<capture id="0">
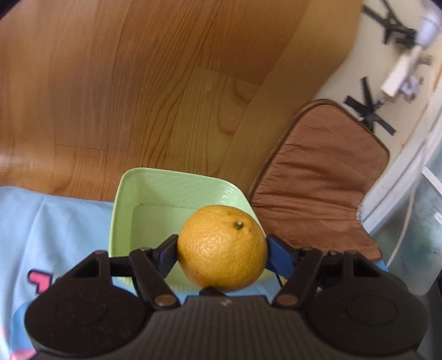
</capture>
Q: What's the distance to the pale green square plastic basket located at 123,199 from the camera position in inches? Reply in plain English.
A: The pale green square plastic basket located at 123,199 has a depth from the camera of 8.6 in.
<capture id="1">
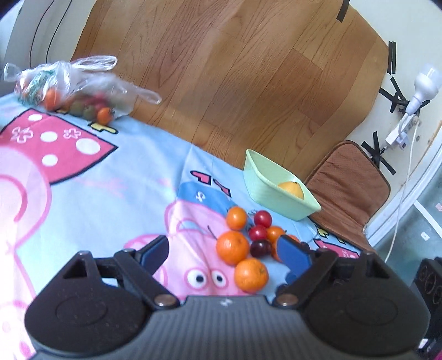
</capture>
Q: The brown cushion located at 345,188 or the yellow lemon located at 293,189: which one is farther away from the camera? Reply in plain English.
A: As for the brown cushion located at 345,188 and the yellow lemon located at 293,189, the farther away is the brown cushion.
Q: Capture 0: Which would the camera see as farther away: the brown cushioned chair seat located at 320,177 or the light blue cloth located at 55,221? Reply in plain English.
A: Seen from the camera, of the brown cushioned chair seat located at 320,177 and the light blue cloth located at 55,221 the further one is the brown cushioned chair seat.
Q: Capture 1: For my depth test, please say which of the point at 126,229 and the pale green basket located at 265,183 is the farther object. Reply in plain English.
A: Of the point at 126,229 and the pale green basket located at 265,183, the one sitting further away is the pale green basket located at 265,183.
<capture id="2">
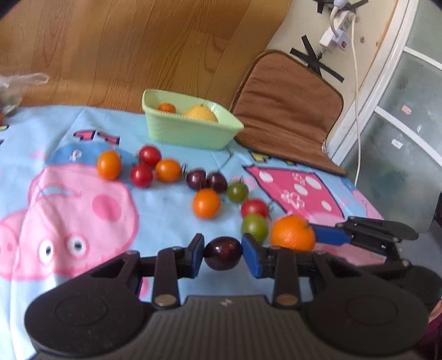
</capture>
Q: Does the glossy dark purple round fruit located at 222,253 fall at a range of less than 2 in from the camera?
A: No.
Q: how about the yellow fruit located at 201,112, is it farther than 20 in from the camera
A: No.
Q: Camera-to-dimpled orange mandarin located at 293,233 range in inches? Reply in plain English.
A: Relative to the camera, the dimpled orange mandarin located at 293,233 sits at a depth of 6.4 in.
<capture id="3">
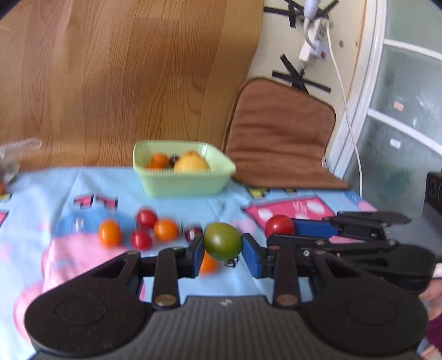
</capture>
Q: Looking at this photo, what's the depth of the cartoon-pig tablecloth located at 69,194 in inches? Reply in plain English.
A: The distance between the lens and the cartoon-pig tablecloth located at 69,194 is 10.5 in.
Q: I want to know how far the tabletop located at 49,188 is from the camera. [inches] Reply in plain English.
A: The tabletop located at 49,188 is at a depth of 10.4 in.
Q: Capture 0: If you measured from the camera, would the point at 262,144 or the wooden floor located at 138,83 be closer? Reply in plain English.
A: For the point at 262,144 versus the wooden floor located at 138,83, closer to the camera is the wooden floor located at 138,83.
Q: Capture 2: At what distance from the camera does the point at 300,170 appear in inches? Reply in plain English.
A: The estimated depth of the point at 300,170 from the camera is 16.8 in.
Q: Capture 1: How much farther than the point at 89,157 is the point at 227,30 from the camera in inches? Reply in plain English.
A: Relative to the point at 89,157, the point at 227,30 is further back by 4.8 in.
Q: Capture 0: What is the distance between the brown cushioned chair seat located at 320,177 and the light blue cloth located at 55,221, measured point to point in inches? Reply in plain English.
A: Straight-line distance, the brown cushioned chair seat located at 320,177 to the light blue cloth located at 55,221: 17.3 in.
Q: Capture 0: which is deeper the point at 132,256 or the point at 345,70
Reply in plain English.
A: Ranking the point at 132,256 and the point at 345,70 by depth, the farther comes out as the point at 345,70.
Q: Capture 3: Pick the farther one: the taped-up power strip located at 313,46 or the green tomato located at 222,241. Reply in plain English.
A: Between the green tomato located at 222,241 and the taped-up power strip located at 313,46, the one that lies farther from the camera is the taped-up power strip.
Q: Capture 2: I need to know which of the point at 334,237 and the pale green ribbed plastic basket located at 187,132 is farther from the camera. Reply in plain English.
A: Between the point at 334,237 and the pale green ribbed plastic basket located at 187,132, the greater distance from the camera belongs to the pale green ribbed plastic basket located at 187,132.
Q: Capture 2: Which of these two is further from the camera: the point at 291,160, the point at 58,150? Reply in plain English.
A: Measured from the camera, the farther of the point at 291,160 and the point at 58,150 is the point at 291,160.
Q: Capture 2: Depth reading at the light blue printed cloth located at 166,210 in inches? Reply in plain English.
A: The camera is separated from the light blue printed cloth located at 166,210 by 7.9 in.
